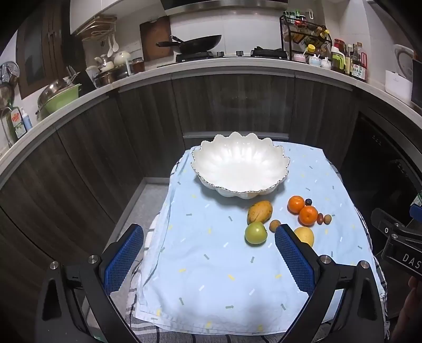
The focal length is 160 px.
The white bowl seen at (240,164) has a width of 272 mm.
Relative to the camera, the white bowl seen at (240,164) sits at a depth of 528 mm.
